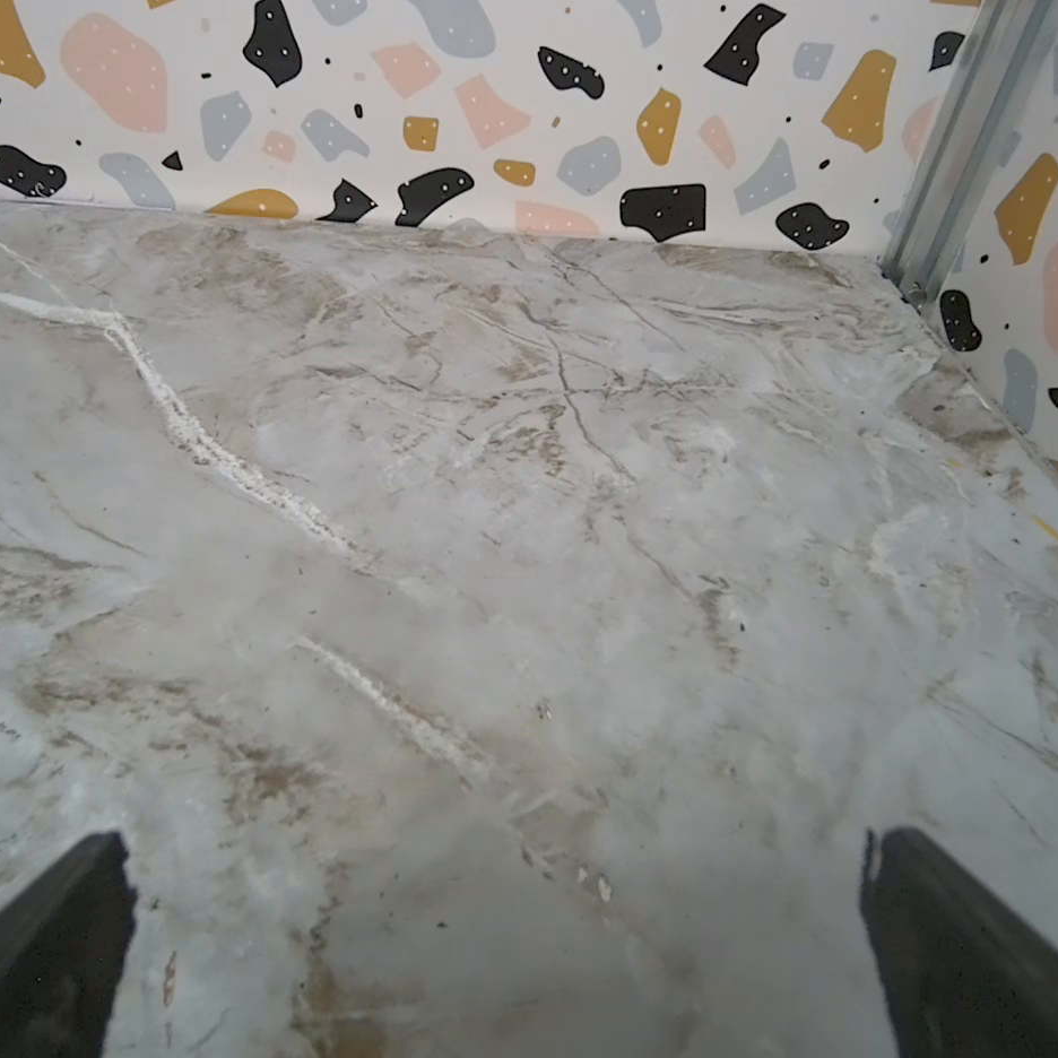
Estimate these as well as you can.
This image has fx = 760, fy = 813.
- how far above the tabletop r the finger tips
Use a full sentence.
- The fingertips are 95 millimetres off the tabletop.
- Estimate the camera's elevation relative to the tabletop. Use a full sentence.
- The lens's height over the tabletop is 193 millimetres.
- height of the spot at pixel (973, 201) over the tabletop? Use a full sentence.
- The spot at pixel (973, 201) is 33 millimetres above the tabletop.
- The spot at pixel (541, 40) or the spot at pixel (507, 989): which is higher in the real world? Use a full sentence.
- Of the spot at pixel (541, 40) and the spot at pixel (507, 989), the spot at pixel (541, 40) is higher.
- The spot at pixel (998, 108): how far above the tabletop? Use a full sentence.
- The spot at pixel (998, 108) is 83 millimetres above the tabletop.
